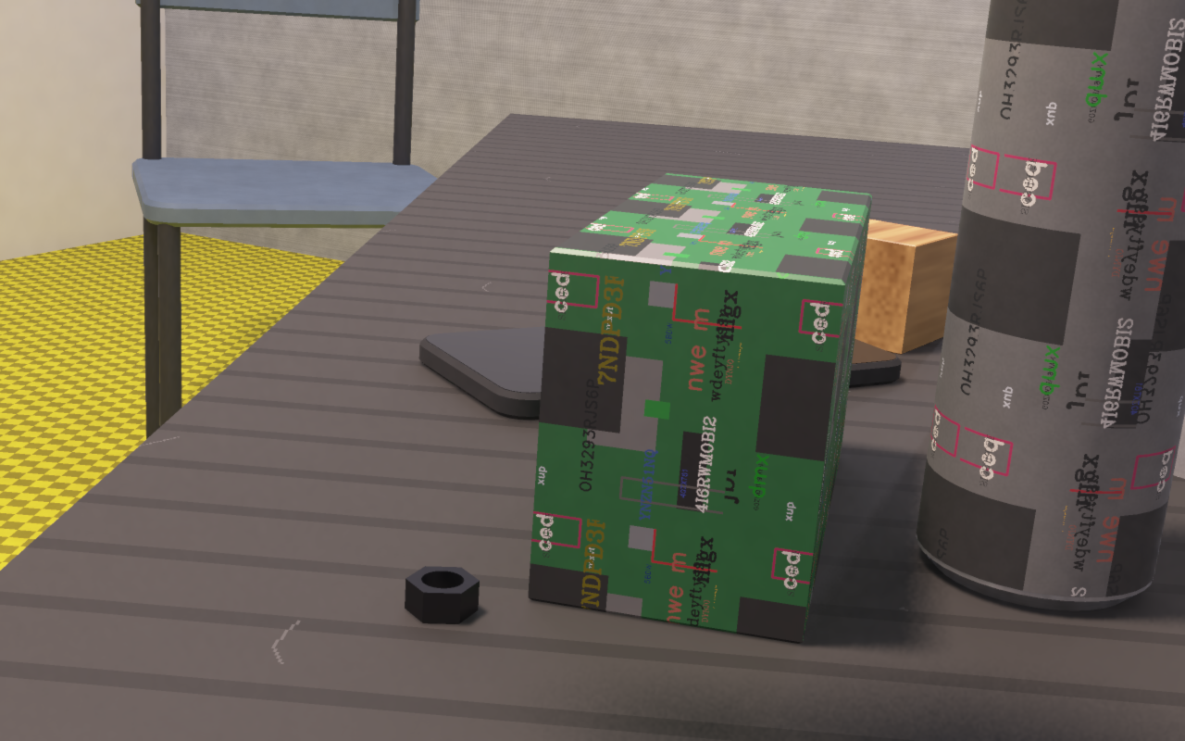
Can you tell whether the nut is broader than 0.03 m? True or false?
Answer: false
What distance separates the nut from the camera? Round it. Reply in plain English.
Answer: The nut lies at roughly 0.28 m from the camera.
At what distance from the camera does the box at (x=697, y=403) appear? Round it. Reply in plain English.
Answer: The box at (x=697, y=403) lies at roughly 0.28 m from the camera.
